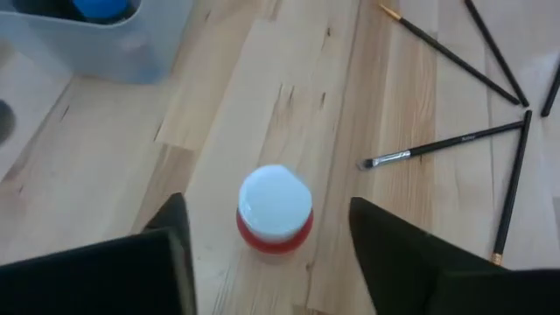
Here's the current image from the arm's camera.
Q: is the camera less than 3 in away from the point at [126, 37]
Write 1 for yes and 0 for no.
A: 0
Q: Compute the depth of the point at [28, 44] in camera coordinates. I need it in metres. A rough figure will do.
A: 0.20
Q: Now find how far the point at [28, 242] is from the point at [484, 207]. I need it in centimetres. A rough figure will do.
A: 32
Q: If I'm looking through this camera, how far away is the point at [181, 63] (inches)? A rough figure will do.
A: 10
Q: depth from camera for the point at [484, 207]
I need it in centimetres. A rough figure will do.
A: 20
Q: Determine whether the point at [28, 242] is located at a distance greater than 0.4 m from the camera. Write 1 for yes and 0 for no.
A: 0
